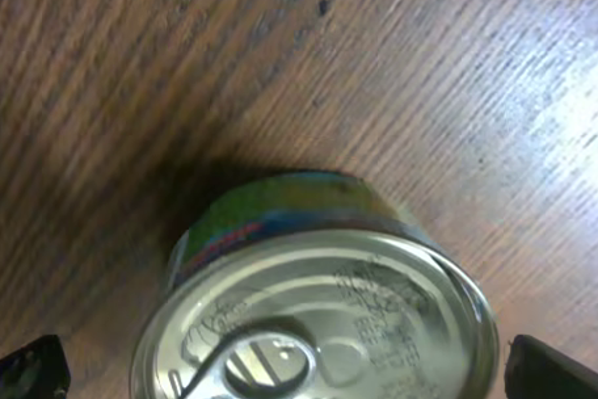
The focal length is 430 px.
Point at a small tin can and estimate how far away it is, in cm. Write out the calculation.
Position in the image: (321, 334)
Edge pixels: (164, 305), (488, 305)
Apparent size = 488 - 164 = 324 px
Physical size: about 6.2 cm
Distance = focal length * physical size / apparent size = 430 * 6.2 / 324 = 8.2 cm
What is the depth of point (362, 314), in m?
0.09
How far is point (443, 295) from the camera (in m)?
0.08
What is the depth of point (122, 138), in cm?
9.7
